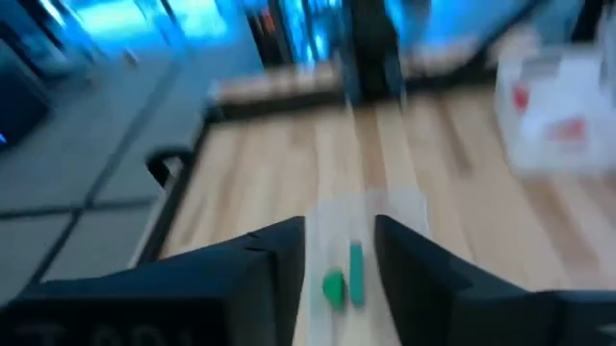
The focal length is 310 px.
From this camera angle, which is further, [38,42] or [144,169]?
[38,42]

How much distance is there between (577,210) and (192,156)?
620mm

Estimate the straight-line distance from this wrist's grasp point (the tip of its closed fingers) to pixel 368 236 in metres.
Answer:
0.334

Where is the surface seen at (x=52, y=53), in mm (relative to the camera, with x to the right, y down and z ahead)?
(-2857, -1358, 3404)

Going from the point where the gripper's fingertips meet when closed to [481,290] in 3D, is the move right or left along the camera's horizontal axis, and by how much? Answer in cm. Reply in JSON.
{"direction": "right", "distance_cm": 2.2}

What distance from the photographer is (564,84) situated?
0.478 meters

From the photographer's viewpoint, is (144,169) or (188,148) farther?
(144,169)

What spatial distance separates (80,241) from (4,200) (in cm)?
94.7

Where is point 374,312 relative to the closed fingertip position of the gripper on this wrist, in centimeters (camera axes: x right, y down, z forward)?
(6.4, 14.0, 25.2)

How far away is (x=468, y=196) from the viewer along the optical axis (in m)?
0.438

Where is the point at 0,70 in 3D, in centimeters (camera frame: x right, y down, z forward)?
(-247.1, -84.0, 246.2)

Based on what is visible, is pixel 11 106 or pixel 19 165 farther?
pixel 11 106

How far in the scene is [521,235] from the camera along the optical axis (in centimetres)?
38.4

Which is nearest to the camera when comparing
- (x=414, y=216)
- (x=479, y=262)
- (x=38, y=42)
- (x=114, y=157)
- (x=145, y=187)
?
(x=479, y=262)

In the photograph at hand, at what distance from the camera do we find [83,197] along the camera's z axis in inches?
76.51

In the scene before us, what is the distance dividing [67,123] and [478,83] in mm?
3212

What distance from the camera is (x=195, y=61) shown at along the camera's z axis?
9.703ft

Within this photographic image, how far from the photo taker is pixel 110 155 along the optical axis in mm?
2197

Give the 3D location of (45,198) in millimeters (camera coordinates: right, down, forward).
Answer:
(-1743, 147, 2022)

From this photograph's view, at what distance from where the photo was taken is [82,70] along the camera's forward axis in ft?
11.123

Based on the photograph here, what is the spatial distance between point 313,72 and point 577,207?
21.69 inches

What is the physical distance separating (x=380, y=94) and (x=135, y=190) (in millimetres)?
1771

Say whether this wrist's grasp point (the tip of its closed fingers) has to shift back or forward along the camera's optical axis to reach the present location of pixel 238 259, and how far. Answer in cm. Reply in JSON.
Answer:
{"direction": "back", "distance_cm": 4.6}

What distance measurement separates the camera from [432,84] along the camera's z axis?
60.8 centimetres

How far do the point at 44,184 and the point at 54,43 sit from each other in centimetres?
218.6

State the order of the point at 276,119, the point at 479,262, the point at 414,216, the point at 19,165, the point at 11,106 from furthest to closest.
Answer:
the point at 11,106 > the point at 19,165 > the point at 276,119 > the point at 414,216 > the point at 479,262

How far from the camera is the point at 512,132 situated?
1.364ft
